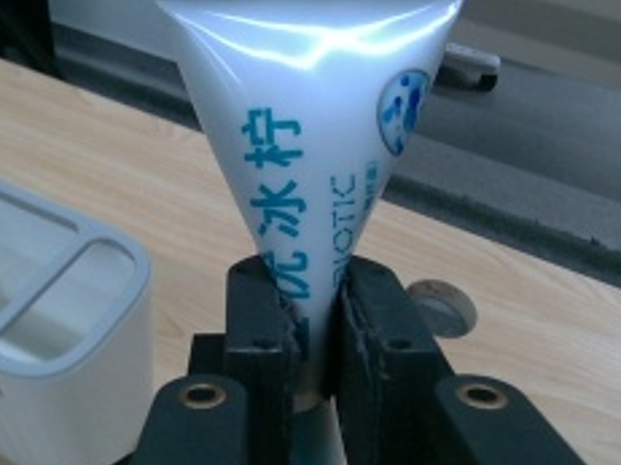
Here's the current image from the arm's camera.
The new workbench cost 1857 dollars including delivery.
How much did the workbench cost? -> 1857 dollars
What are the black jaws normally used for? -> Gripping and holding objects
Estimate depth: pixel (275, 38). (in millimeters) Answer in a sentence. -> Its depth is about 80 mm.
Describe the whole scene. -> Black gripper jaws are pinching a shiny white tube with teal lettering above a light wooden table. A pale, divided plastic container stands on the left, and a round object lies on the table to the right. A dark grey surface runs behind the table.
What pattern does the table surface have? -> Light wood grain
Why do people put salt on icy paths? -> Salt lowers the freezing point of water, so the ice melts.
